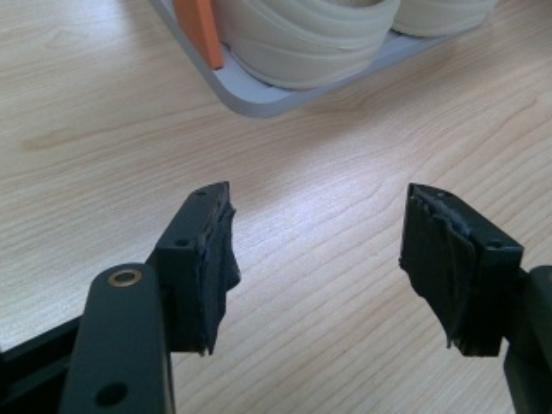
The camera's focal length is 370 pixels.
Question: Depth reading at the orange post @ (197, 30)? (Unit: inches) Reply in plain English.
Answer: The z-distance from the camera to the orange post @ (197, 30) is 7.4 inches.

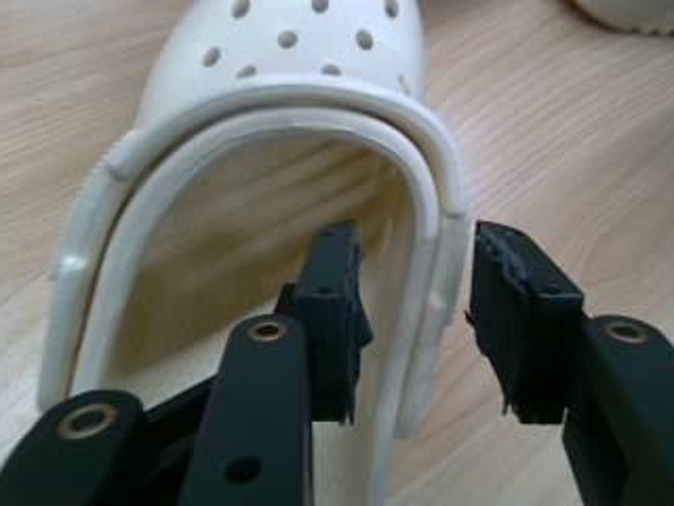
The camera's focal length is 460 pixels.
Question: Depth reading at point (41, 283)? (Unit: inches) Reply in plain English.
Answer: The z-distance from the camera to point (41, 283) is 6.6 inches.

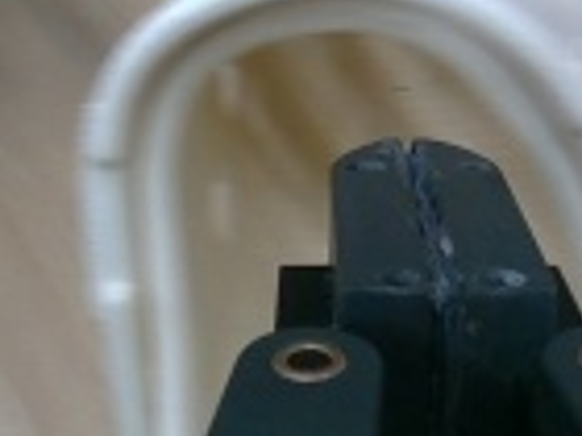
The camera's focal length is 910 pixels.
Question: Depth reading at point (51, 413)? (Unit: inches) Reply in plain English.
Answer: The z-distance from the camera to point (51, 413) is 8.8 inches.

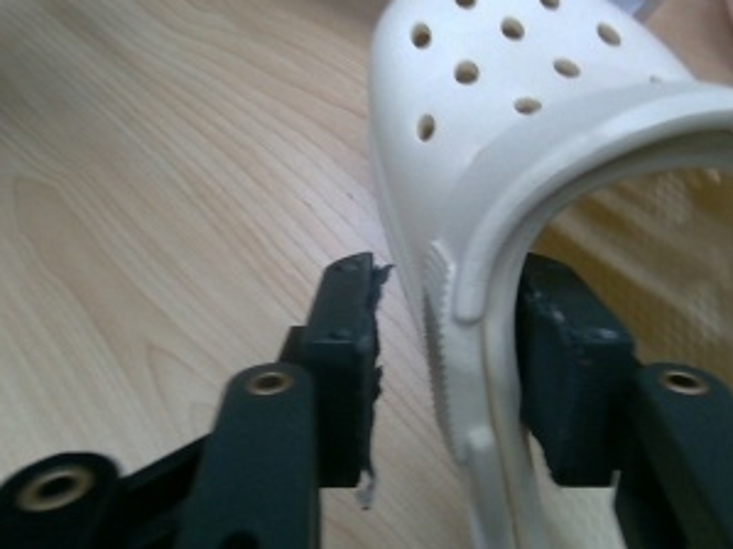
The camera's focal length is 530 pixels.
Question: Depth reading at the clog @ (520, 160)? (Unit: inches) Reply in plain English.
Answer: The z-distance from the camera to the clog @ (520, 160) is 3.3 inches.

